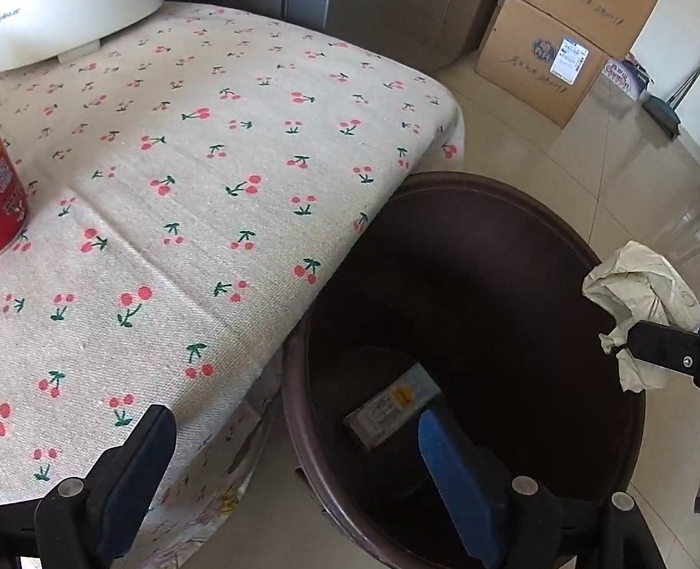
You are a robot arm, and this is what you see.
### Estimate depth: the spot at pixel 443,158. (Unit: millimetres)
It's about 293 mm away.

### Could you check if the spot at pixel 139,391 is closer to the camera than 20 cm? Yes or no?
Yes

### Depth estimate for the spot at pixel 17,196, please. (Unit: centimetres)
The spot at pixel 17,196 sits about 12.4 cm away.

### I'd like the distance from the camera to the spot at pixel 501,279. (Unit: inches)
Its depth is about 12.4 in.

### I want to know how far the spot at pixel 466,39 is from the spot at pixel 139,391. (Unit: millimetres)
About 1143 mm, straight-line.

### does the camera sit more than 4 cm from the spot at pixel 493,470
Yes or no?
Yes

